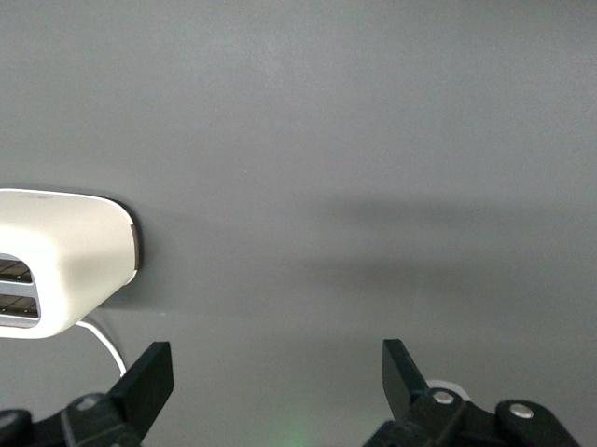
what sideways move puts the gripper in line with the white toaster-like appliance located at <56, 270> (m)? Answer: 0.242 meters to the left.
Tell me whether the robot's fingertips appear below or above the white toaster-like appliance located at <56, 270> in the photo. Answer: In the photo, the robot's fingertips are below the white toaster-like appliance located at <56, 270>.
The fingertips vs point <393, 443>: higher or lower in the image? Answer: In the image, the fingertips appear higher than point <393, 443>.
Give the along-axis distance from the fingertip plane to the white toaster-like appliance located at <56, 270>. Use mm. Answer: 205 millimeters from the fingertips.
